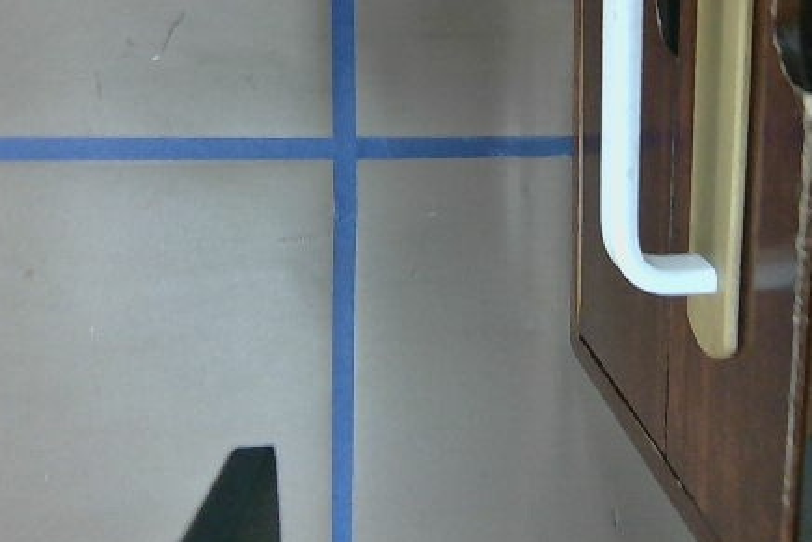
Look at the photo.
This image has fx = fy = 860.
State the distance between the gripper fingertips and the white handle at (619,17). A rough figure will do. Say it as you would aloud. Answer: twelve centimetres
